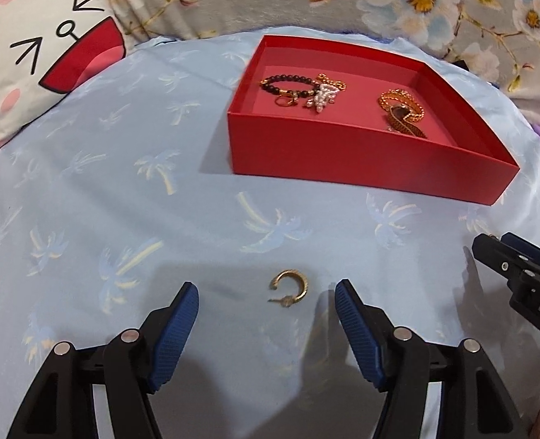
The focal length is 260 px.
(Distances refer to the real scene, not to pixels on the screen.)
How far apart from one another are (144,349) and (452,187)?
219 mm

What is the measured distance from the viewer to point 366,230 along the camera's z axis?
0.502ft

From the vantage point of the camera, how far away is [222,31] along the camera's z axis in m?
0.412

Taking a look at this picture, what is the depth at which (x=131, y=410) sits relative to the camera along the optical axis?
4.2cm

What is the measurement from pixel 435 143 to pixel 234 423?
19.2 cm

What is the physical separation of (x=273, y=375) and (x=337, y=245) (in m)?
0.081

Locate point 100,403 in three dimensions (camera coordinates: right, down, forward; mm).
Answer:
(-84, 93, 81)

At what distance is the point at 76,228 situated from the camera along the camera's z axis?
143mm

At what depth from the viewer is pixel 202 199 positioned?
163 millimetres

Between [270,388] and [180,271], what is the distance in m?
0.077

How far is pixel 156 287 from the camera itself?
124mm

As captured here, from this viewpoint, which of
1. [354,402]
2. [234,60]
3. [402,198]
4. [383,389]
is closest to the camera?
[383,389]

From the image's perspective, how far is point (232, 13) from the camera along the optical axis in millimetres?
378

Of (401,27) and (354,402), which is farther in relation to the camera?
(401,27)

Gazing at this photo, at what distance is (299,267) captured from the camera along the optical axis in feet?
0.448

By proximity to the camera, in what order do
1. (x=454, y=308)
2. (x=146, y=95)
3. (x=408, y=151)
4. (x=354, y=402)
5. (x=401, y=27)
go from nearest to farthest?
(x=354, y=402) < (x=454, y=308) < (x=408, y=151) < (x=146, y=95) < (x=401, y=27)

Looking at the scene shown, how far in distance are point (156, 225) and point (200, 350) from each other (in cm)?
8.2

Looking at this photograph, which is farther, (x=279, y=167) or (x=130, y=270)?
(x=279, y=167)

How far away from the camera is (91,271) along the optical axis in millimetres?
126

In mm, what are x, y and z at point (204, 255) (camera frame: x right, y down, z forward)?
(-36, 20, 138)

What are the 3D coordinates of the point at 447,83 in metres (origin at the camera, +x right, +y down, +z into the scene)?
(0.226, -0.170, 0.230)

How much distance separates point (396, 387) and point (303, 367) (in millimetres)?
60

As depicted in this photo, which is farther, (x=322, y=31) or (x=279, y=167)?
(x=322, y=31)
